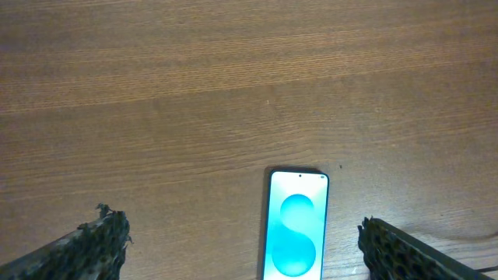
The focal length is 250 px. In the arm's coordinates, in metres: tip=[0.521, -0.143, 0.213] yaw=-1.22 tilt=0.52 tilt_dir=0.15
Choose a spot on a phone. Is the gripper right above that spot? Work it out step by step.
Phone: pixel (298, 197)
Where the gripper would land: (227, 176)
Gap right in the image: about 0.089 m
Gap up in the image: about -0.025 m
Image right, in the arm's axes = (cos(yaw), sin(yaw)) = (cos(-1.22), sin(-1.22)) = (0.344, -0.939)
Image up, in the arm's axes = (-sin(yaw), cos(yaw)) = (0.939, 0.344)
Move = gap right * image right + gap up * image up = 0.089 * (0.344, -0.939) + (-0.025) * (0.939, 0.344) = (0.007, -0.092) m
New position = tip + move = (0.521, -0.143) + (0.007, -0.092) = (0.528, -0.235) m
Length of the move = sqrt(0.007^2 + (-0.092)^2) = 0.092 m
Lined up (within 0.02 m)? 0.092 >= 0.02, so no
